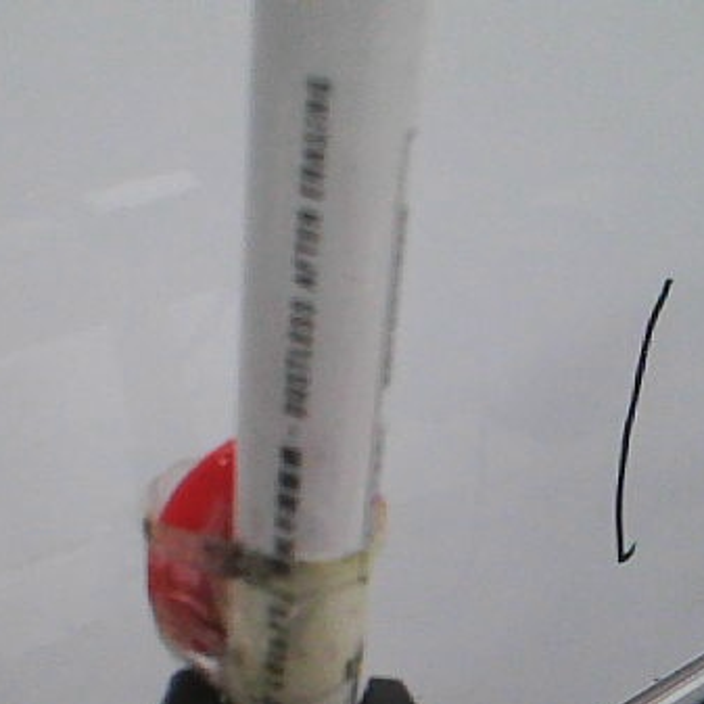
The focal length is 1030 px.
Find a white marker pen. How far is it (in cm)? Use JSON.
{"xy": [335, 61], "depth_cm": 7.9}
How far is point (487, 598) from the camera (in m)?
0.33
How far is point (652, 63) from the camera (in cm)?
30.0
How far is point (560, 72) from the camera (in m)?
0.28
